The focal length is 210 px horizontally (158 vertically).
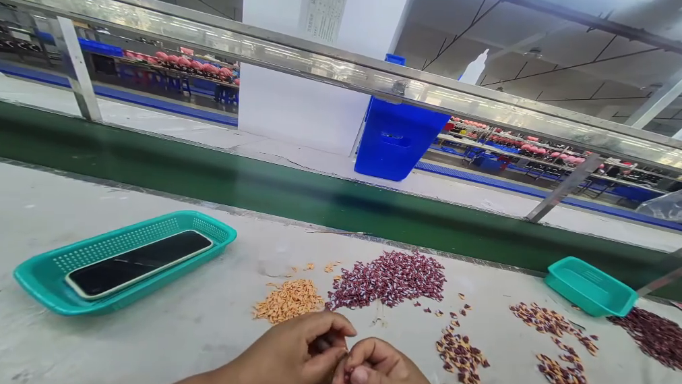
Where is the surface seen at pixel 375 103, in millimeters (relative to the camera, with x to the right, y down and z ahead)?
(142, -470, 827)

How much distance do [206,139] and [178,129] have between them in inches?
7.02

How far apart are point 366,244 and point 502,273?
0.39 meters

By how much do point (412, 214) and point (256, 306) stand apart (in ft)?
2.04

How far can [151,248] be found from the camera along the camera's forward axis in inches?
33.67

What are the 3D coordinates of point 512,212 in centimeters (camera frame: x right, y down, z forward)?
(86.9, 13.4, 99.4)

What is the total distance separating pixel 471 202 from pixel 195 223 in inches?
41.89

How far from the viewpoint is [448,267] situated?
0.53m

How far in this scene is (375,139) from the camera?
93.2cm

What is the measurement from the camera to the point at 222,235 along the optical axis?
46.1 cm

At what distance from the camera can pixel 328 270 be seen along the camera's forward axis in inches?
18.10

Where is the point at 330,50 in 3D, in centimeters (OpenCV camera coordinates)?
(-1.6, -31.5, 34.6)

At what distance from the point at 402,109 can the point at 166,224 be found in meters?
0.87

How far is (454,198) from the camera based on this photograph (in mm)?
976

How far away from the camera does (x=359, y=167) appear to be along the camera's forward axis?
103.4 centimetres

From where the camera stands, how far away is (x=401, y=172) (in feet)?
3.44

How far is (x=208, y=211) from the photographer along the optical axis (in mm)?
578
